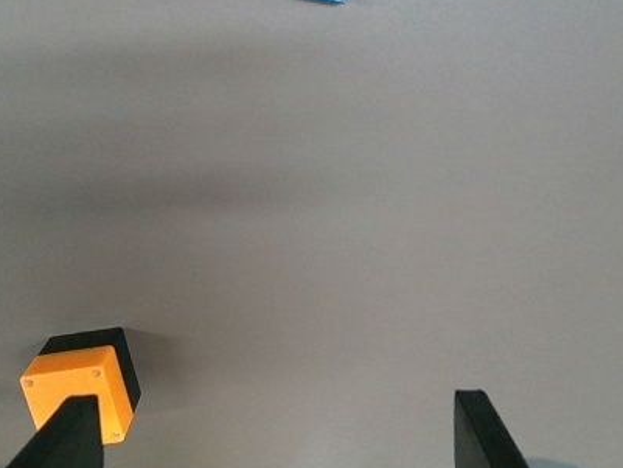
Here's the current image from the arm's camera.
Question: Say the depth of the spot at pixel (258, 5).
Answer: 45.6 centimeters

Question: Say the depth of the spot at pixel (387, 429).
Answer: 61.2 centimeters

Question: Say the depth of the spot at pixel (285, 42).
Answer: 46.8 centimeters

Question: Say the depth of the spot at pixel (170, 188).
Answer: 51.2 centimeters

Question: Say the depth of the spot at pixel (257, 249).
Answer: 53.5 centimeters

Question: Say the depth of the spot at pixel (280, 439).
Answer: 61.3 centimeters

